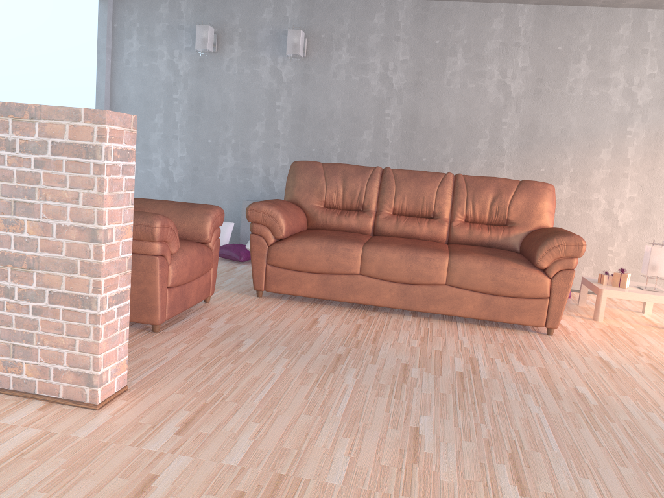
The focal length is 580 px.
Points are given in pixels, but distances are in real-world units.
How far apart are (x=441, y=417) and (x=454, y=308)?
151cm

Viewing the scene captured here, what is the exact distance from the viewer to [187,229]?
3494 millimetres

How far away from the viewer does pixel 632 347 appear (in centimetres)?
354

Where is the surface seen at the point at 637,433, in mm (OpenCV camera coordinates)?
(1211, 731, 2278)

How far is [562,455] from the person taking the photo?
203 centimetres

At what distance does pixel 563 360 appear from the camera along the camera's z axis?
10.3 feet

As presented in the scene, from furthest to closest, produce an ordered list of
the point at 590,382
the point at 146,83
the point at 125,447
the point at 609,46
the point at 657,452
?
the point at 146,83 → the point at 609,46 → the point at 590,382 → the point at 657,452 → the point at 125,447

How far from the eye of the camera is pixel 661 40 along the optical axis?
484 cm

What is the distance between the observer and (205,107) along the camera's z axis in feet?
18.5

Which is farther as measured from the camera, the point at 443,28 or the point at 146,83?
the point at 146,83

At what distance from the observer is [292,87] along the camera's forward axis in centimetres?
545

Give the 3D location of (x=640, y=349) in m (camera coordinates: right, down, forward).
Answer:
(1.88, 0.61, 3.50)

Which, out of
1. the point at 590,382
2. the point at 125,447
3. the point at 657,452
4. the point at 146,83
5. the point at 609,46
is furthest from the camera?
the point at 146,83

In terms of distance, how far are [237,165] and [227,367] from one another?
3.37 meters

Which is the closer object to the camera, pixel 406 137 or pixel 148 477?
pixel 148 477

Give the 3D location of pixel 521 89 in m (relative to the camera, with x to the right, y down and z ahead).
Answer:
(1.68, -1.41, 5.09)

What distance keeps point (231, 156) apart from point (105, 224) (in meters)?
3.76

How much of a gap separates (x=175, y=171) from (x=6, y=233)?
3818 millimetres

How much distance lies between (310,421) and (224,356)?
2.48 ft

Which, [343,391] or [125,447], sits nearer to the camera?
[125,447]

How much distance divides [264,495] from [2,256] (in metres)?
1.27

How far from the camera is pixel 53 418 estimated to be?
197cm

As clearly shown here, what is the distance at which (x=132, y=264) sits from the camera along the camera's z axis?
2887 millimetres
